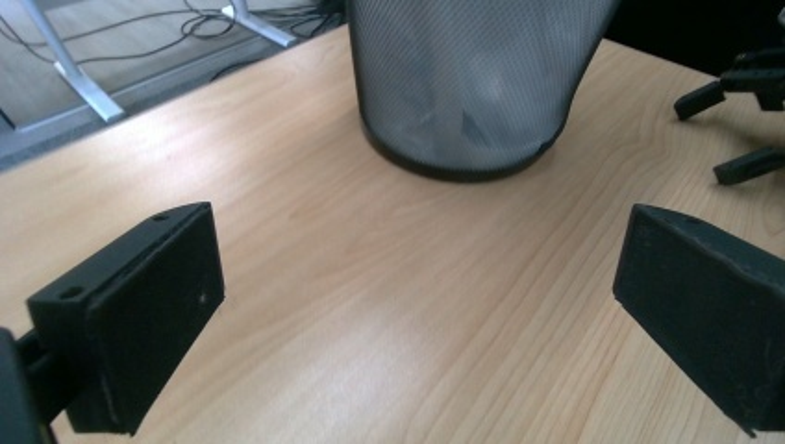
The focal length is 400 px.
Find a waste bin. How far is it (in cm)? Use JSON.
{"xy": [469, 65], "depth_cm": 26.2}
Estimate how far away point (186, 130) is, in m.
0.378
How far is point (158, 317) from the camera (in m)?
0.071
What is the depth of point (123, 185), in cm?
33.0
